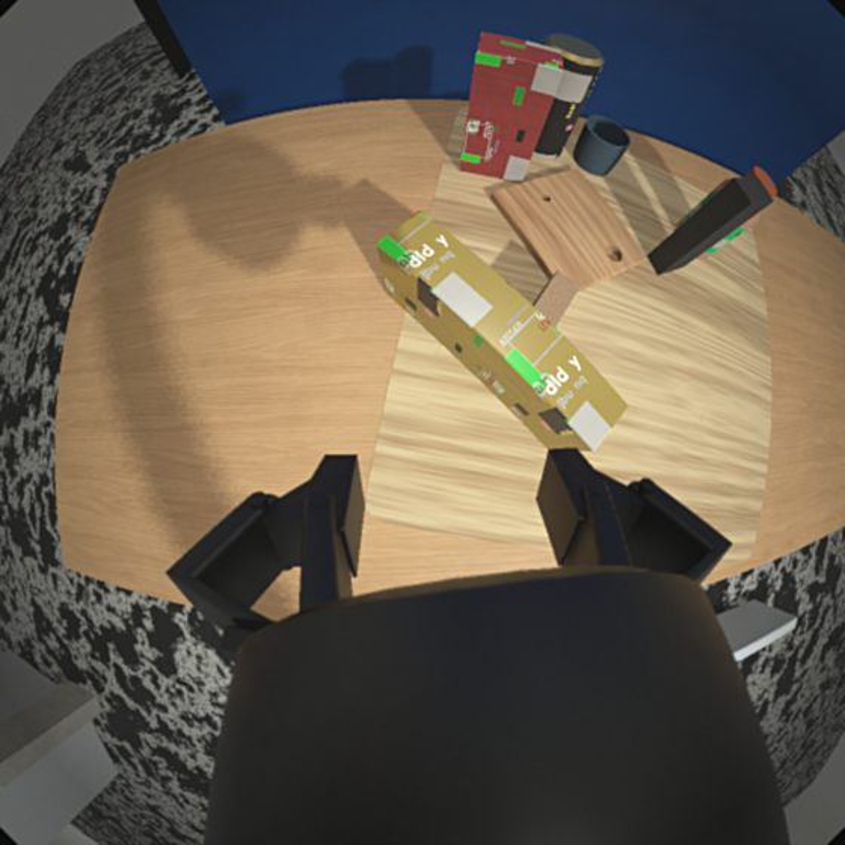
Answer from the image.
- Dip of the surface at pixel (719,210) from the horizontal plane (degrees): 90 degrees
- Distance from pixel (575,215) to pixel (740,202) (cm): 15.2 centimeters
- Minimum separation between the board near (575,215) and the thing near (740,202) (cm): 1.1 centimeters
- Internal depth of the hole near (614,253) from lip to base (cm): 0.9 centimeters
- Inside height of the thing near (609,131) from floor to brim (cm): 4.3 centimeters
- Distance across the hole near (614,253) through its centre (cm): 1.8 centimeters
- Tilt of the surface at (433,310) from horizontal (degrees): 90 degrees
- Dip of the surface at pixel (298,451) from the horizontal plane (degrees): 0 degrees
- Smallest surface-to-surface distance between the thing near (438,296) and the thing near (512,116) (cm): 11.5 centimeters
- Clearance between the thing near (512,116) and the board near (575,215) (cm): 0.5 centimeters
